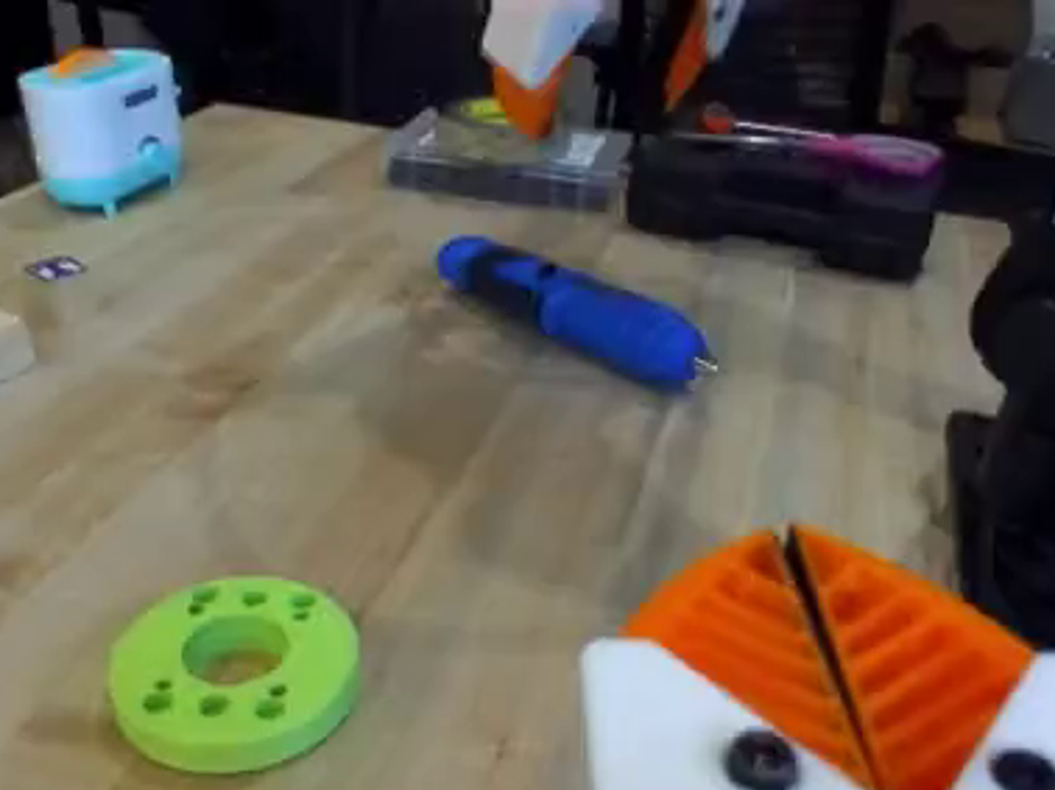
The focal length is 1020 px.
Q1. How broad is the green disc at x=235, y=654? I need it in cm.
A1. 8.6 cm.

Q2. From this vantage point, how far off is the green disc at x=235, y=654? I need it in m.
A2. 0.395 m.

